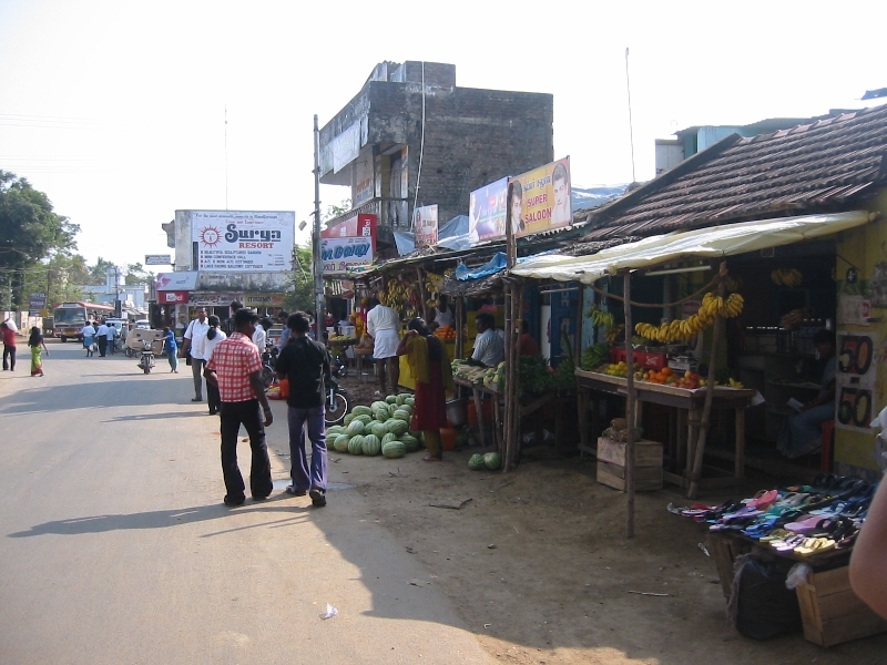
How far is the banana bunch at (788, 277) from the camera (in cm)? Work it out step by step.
Opposite edges: (770, 276), (802, 279)
Real size ≈ 34.4 cm
Size in the image = √((802 - 770)² + (279 - 276)²) = 32 px
Focal length ≈ 770 px
Distance = focal length · real size / size in the image = 770 · 34.4 / 32 = 827.8 cm
